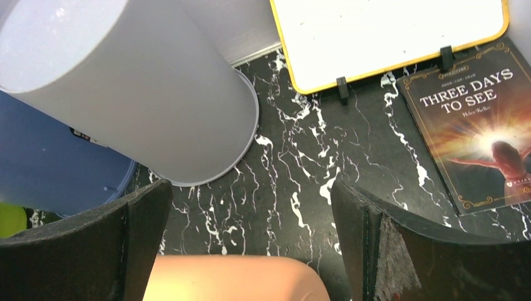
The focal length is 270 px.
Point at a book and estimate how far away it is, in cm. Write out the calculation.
Location: (469, 101)
Edge pixels: (458, 59), (515, 204)
Span in the image = √((515 - 458)² + (204 - 59)²) = 156 px
True span ≈ 20.8 cm
Depth = focal length · true span / span in the image = 270 · 20.8 / 156 = 36.0 cm
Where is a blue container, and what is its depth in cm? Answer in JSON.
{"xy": [65, 175], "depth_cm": 42.8}
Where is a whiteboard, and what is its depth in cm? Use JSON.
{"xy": [352, 39], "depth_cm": 40.1}
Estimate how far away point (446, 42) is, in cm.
37.9
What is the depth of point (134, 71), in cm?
26.4
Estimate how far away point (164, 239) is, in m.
0.458
